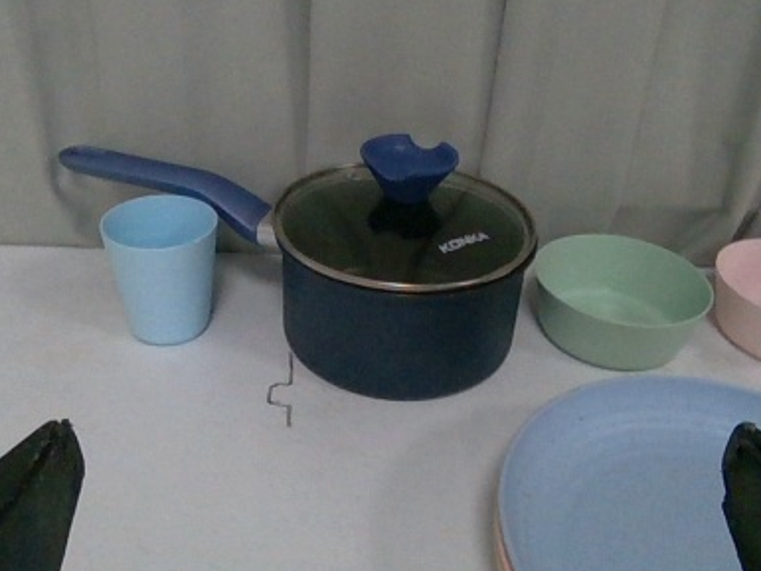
Set the gripper width for the light blue cup: how wide is it? Reply in plain English. My estimate is 0.064 metres.
In terms of distance to the camera, which is greater: the light blue cup or the blue plate? Reply in plain English. Farther: the light blue cup
Longest visible extent of the light blue cup? Reply in plain English. 0.101 metres or so.
